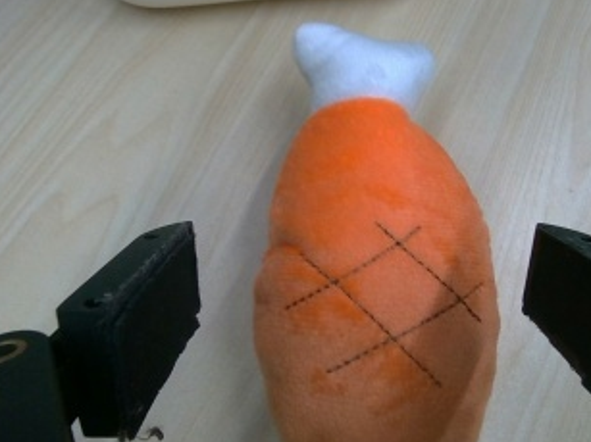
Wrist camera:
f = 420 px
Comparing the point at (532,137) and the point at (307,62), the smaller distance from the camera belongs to the point at (307,62).
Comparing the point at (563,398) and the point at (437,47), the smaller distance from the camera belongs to the point at (563,398).
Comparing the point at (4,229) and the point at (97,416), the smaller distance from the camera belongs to the point at (97,416).
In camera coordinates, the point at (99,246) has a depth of seventeen centimetres.
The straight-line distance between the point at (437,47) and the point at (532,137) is six centimetres.
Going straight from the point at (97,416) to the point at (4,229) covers fourteen centimetres.
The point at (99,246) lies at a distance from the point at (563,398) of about nineteen centimetres.
